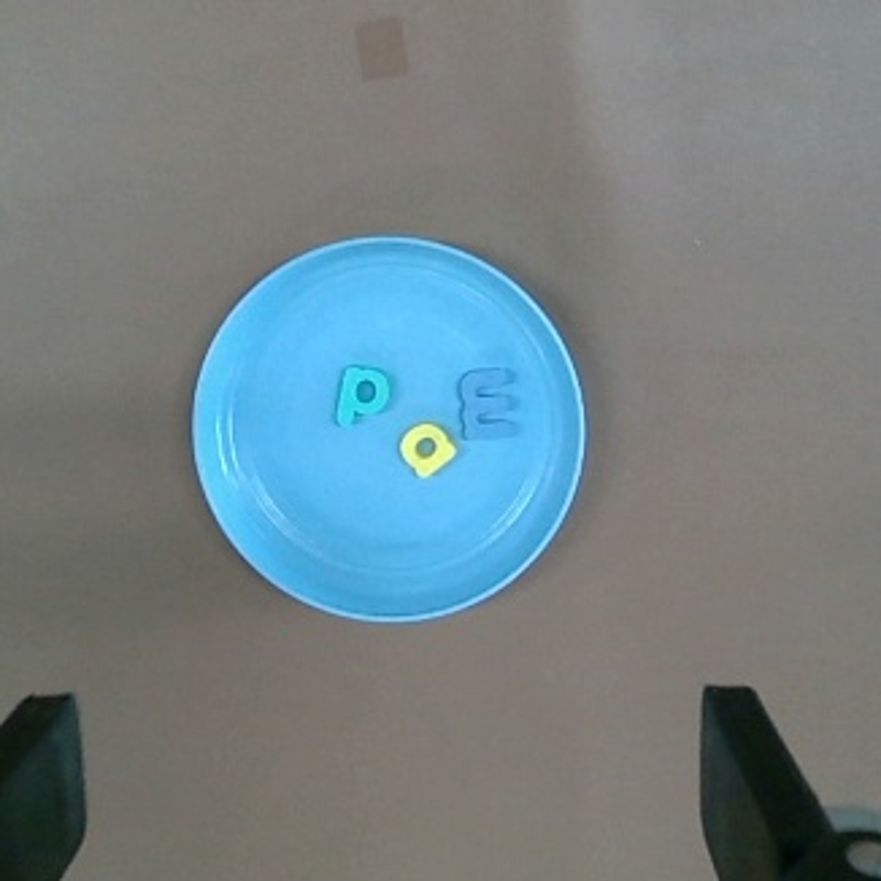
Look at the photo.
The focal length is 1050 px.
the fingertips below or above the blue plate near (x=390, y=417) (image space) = Below
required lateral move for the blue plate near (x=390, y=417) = Left
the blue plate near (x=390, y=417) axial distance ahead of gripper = 381mm
